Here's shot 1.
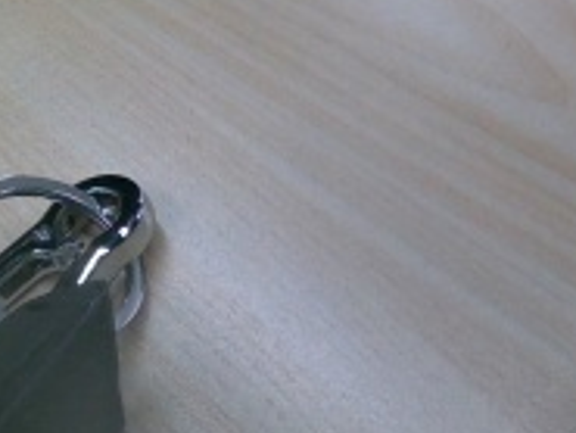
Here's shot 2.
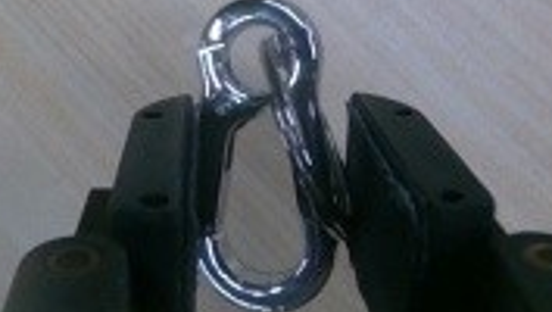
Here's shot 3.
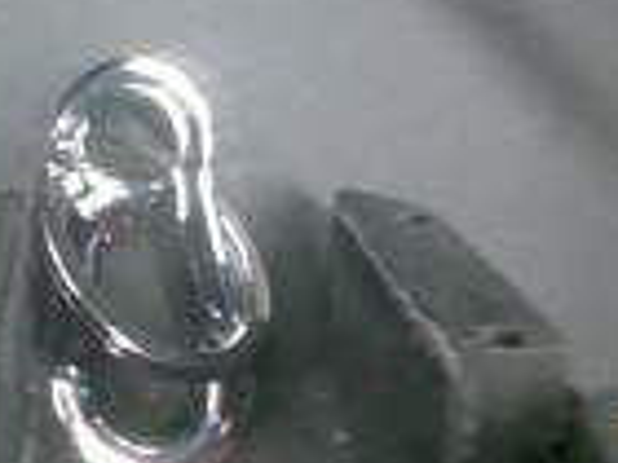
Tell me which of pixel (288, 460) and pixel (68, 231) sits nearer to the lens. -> pixel (68, 231)
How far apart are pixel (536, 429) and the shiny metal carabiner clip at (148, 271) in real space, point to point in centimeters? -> 4.6
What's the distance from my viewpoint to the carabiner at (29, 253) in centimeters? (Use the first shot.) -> 11.5
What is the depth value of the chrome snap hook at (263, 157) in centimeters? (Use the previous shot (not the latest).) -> 14.1
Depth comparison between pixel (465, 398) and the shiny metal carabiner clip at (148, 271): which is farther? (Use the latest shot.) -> shiny metal carabiner clip at (148, 271)
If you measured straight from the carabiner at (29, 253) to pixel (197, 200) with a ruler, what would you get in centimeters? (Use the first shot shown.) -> 2.9
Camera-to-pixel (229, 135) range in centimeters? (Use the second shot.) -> 9.6
